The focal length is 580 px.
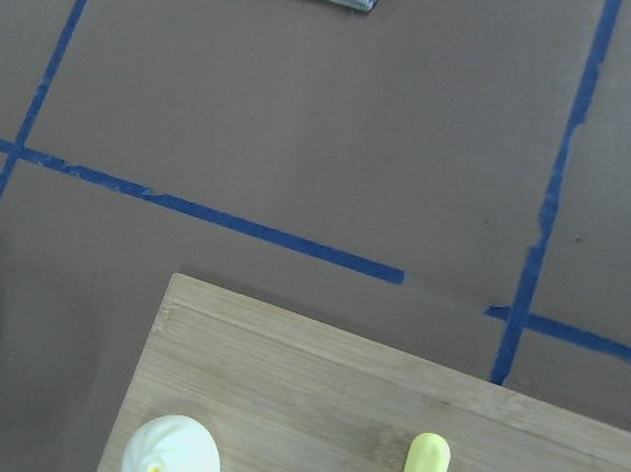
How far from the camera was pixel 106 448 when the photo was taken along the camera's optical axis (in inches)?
14.16

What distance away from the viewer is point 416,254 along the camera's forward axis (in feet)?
1.131

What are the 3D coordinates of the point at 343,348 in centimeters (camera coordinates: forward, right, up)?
(33.4, 1.6, -6.4)

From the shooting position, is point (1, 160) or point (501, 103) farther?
point (1, 160)

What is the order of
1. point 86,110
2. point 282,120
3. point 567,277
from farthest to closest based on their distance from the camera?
point 86,110
point 282,120
point 567,277

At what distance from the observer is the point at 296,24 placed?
0.386 meters

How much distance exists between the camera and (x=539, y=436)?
302 mm

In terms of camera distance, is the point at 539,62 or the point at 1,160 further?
the point at 1,160

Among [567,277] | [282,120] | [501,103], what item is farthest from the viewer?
[282,120]

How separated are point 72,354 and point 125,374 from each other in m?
0.043

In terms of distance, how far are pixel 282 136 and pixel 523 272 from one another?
0.553ft

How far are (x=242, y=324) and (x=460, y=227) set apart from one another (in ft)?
0.464

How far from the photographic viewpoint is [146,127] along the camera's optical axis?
0.403 m

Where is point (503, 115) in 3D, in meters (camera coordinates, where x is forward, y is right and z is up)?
(0.349, 0.113, 0.073)

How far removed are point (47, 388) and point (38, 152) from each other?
16.7 cm

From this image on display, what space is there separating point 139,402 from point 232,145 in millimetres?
171

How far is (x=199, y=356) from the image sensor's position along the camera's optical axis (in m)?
0.354

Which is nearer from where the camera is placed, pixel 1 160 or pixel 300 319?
pixel 300 319

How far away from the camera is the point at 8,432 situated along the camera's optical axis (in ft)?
1.289

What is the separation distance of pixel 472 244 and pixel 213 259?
0.161m

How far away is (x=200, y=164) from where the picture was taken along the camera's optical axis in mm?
386

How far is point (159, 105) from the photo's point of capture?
40.3 cm

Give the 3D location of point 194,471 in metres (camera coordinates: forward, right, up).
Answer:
(0.322, -0.066, -0.128)
